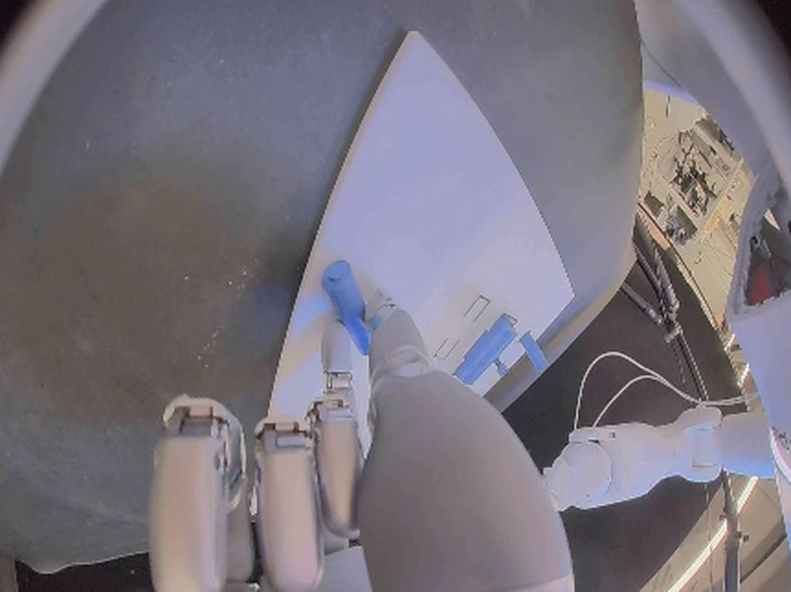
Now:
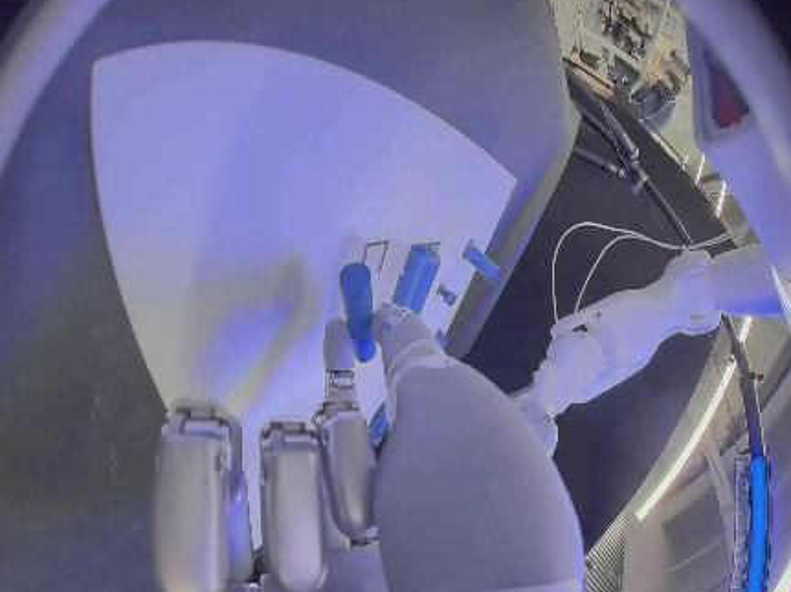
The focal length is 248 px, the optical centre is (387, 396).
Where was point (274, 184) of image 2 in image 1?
[453, 216]
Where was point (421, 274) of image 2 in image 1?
[499, 338]
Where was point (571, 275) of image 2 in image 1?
[596, 395]
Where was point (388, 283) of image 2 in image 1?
[474, 332]
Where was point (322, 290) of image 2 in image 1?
[436, 310]
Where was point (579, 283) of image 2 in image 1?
[601, 404]
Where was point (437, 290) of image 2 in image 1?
[496, 358]
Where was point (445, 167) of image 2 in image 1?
[537, 264]
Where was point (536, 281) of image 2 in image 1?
[563, 390]
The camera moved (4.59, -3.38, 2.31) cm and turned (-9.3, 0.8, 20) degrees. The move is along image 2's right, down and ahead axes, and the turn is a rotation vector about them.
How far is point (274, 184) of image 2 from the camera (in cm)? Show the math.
In image 1: (453, 216)
Lens distortion: too large to triangulate
Estimated depth ≈ 7.7 cm
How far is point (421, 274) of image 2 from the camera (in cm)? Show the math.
In image 1: (499, 338)
Lens distortion: too large to triangulate
Estimated depth ≈ 15.5 cm
